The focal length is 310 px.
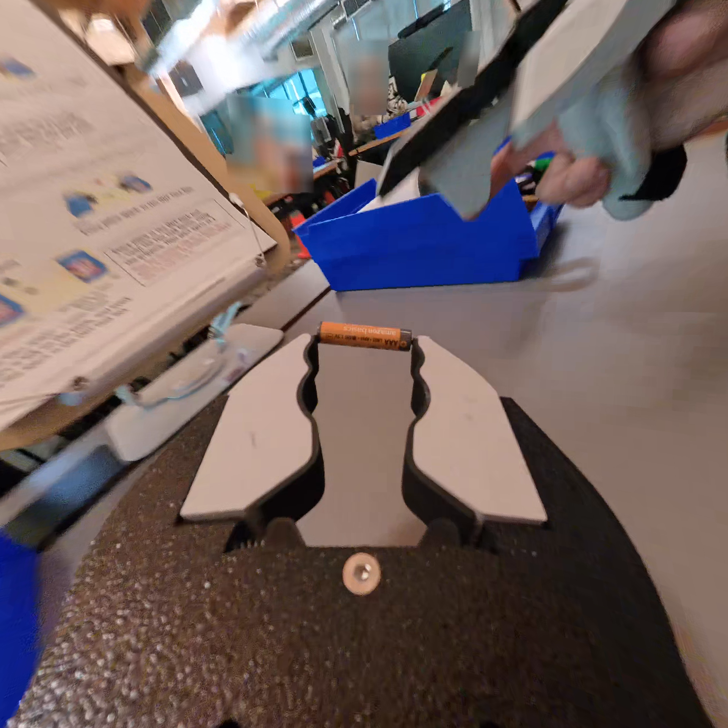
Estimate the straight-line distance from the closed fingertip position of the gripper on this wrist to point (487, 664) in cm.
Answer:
11.6

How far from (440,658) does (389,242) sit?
13.97 inches

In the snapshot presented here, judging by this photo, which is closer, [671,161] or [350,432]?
[671,161]

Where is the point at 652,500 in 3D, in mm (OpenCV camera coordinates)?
(129, 61, 137)

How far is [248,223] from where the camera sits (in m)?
0.348

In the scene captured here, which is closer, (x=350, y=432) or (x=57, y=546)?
(x=350, y=432)

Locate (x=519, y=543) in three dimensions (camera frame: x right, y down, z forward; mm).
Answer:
(29, 33, 57)

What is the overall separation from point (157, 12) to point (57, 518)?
610.0 cm

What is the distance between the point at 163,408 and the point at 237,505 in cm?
38.5

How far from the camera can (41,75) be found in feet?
0.924

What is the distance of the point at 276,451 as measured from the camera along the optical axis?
0.074 m

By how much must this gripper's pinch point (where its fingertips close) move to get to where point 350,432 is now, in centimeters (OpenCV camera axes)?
(-1.0, 6.4, 9.4)

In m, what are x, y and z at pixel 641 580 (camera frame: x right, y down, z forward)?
(0.047, 0.037, 0.052)

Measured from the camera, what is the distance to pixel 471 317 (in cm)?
29.2

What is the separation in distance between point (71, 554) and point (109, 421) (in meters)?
0.204

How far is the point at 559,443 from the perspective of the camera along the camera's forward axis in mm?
171

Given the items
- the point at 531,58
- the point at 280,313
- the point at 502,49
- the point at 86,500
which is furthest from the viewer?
the point at 280,313

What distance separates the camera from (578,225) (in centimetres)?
35.1

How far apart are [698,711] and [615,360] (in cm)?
20.5

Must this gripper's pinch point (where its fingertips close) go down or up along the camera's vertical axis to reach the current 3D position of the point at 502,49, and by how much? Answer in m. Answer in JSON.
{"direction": "up", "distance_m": 0.138}

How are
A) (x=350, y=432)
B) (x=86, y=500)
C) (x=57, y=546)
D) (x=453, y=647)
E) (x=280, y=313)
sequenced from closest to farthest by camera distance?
(x=453, y=647), (x=350, y=432), (x=57, y=546), (x=86, y=500), (x=280, y=313)

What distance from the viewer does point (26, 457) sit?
0.438m

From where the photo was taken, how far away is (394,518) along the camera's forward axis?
0.571ft

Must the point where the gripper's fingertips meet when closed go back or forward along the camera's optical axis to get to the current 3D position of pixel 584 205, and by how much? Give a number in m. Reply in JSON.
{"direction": "forward", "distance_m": 0.035}

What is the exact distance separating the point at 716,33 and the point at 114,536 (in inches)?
9.14

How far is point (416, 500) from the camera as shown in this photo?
0.242 feet
